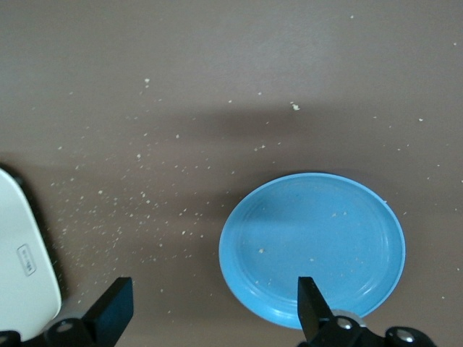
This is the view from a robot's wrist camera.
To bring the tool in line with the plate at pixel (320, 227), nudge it right.
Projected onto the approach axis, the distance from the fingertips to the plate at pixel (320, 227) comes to 15 cm.
